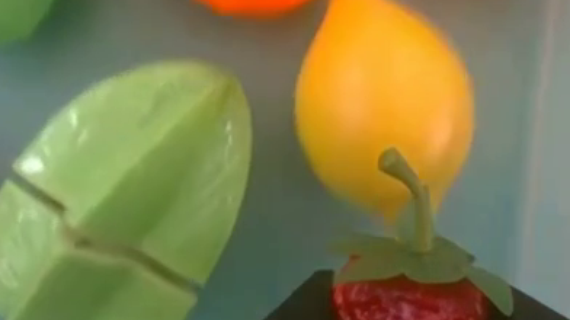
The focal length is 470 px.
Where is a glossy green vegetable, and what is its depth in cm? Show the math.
Pixel: (114, 211)
Opposite edges: (14, 161), (216, 262)
Size in pixels = √((216 − 14)² + (262 − 161)²) = 226 px
Real size ≈ 5.0 cm
Depth = focal length × real size ÷ size in pixels = 470 × 5.0 ÷ 226 = 10.4 cm
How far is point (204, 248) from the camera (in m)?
0.110
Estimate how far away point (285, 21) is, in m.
0.141
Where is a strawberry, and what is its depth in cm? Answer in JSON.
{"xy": [415, 297], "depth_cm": 8.7}
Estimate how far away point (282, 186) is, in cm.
14.5
